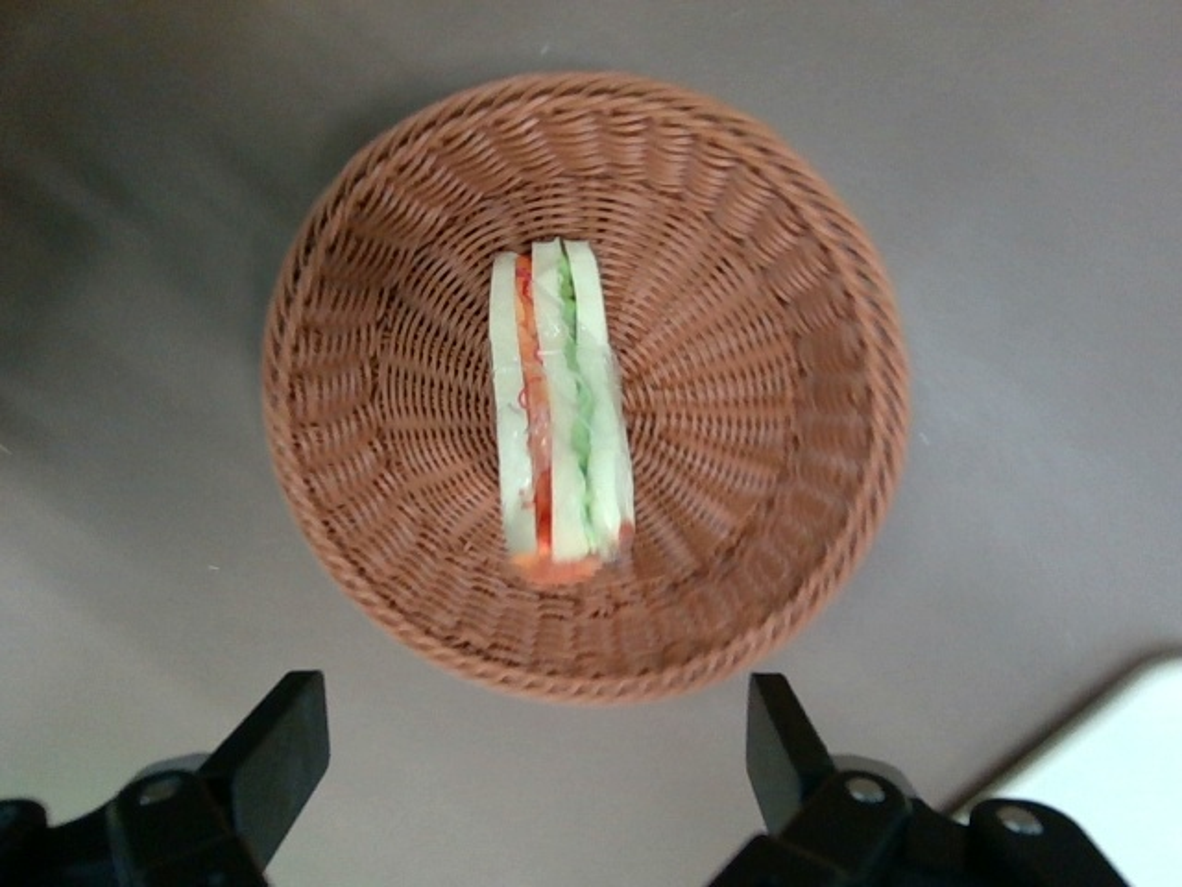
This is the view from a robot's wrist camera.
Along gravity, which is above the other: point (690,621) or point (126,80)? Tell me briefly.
Of point (690,621) and point (126,80), point (690,621) is higher.
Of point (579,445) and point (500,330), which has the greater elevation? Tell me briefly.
Of point (579,445) and point (500,330), point (579,445) is higher.
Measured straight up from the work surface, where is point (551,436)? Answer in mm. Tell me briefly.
Measured up from the work surface, point (551,436) is at 97 mm.
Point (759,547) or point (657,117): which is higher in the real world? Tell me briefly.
The one that's higher is point (657,117).
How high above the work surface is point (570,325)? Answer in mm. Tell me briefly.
Measured up from the work surface, point (570,325) is at 56 mm.
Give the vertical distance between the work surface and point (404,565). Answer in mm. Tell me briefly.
Point (404,565) is 31 mm above the work surface.
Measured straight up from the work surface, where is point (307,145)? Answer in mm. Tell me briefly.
Measured up from the work surface, point (307,145) is at 0 mm.
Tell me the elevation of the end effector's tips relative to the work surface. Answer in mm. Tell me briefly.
The tool tip's height over the work surface is 227 mm.
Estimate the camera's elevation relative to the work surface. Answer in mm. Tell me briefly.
The lens's height over the work surface is 365 mm.
